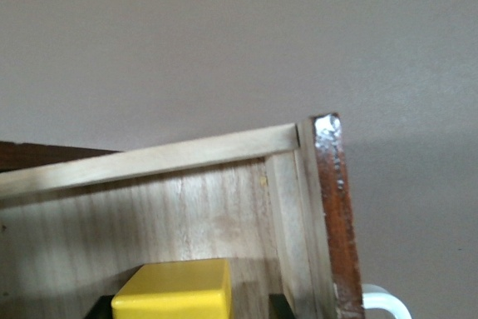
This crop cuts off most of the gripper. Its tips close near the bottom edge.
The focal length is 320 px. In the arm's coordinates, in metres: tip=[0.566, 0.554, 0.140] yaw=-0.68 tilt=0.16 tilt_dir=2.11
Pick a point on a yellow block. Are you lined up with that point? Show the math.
Yellow block: pixel (170, 307)
Going straight down, the gripper lands at: (192, 305)
Offset right in the picture ~ -0.003 m
Offset up in the picture ~ 0.012 m
Picture right, in the arm's axes = (cos(yaw), sin(yaw)) = (cos(-0.68), sin(-0.68)) = (0.778, -0.629)
Picture up, in the arm's axes = (-sin(yaw), cos(yaw)) = (0.629, 0.778)
Move = offset right * picture right + offset up * picture up = -0.003 * (0.778, -0.629) + 0.012 * (0.629, 0.778) = (0.005, 0.011) m
New position = tip + move = (0.566, 0.554) + (0.005, 0.011) = (0.571, 0.565) m
Distance to move = sqrt(0.005**2 + 0.011**2) = 0.012 m
Lined up (within 0.02 m)? 0.012 < 0.02, so yes
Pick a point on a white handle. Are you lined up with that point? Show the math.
White handle: pixel (403, 316)
Going straight down, the gripper lands at: (192, 305)
Offset right in the picture ~ 0.099 m
Offset up in the picture ~ 0.002 m
Picture right, in the arm's axes = (cos(yaw), sin(yaw)) = (cos(-0.68), sin(-0.68)) = (0.778, -0.629)
Picture up, in the arm's axes = (-sin(yaw), cos(yaw)) = (0.629, 0.778)
Move = offset right * picture right + offset up * picture up = 0.099 * (0.778, -0.629) + 0.002 * (0.629, 0.778) = (0.078, -0.061) m
New position = tip + move = (0.566, 0.554) + (0.078, -0.061) = (0.644, 0.493) m
Distance to move = sqrt(0.078**2 + (-0.061)**2) = 0.099 m
Lined up (within 0.02 m)? 0.099 >= 0.02, so no
